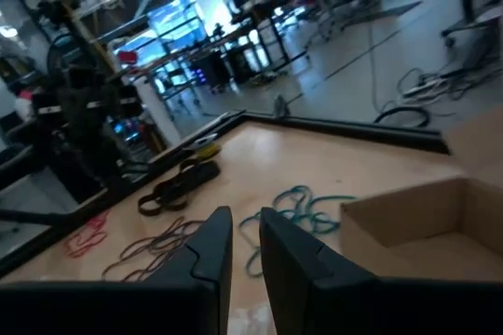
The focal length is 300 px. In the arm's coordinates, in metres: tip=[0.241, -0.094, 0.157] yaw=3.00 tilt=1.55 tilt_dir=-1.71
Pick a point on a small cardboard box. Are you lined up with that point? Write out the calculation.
Small cardboard box: pixel (424, 231)
Spot straight below the gripper: below the picture
Offset right in the picture ~ 0.112 m
Offset up in the picture ~ 0.118 m
Picture right, in the arm's axes = (cos(yaw), sin(yaw)) = (cos(3.00), sin(3.00)) = (-0.990, 0.141)
Picture up, in the arm's axes = (-sin(yaw), cos(yaw)) = (-0.141, -0.990)
Move = offset right * picture right + offset up * picture up = 0.112 * (-0.990, 0.141) + 0.118 * (-0.141, -0.990) = (-0.128, -0.101) m
Target = tip + move = (0.241, -0.094) + (-0.128, -0.101) = (0.113, -0.195) m
Distance to move = sqrt((-0.128)**2 + (-0.101)**2) = 0.163 m
Lined up (within 0.02 m)? 0.163 >= 0.02, so no
